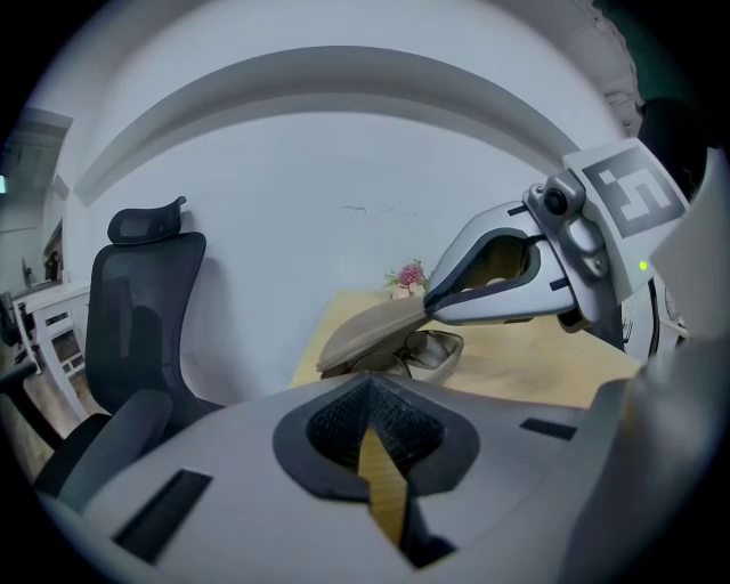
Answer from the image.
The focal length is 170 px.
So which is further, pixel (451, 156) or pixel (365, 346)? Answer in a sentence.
When pixel (451, 156) and pixel (365, 346) are compared by camera distance, the farther is pixel (451, 156).
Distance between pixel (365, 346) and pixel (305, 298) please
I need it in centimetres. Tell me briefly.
Between pixel (365, 346) and pixel (305, 298), the distance is 46.0 cm.
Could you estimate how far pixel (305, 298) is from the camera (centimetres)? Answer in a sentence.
As far as I can tell, pixel (305, 298) is 53.0 cm from the camera.
